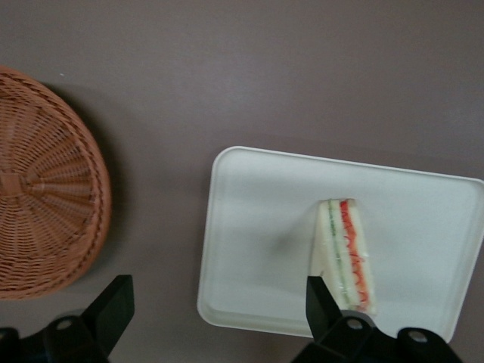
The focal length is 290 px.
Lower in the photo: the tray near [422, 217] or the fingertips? The fingertips.
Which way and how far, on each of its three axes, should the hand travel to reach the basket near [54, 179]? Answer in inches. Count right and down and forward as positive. (-9.4, -0.9, 9.1)
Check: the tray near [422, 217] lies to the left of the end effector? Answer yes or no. No.
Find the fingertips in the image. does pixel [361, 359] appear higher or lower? Lower.
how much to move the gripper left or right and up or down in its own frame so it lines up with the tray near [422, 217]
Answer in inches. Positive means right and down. (10.2, 1.2)
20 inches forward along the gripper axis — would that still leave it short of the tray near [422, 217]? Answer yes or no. No.
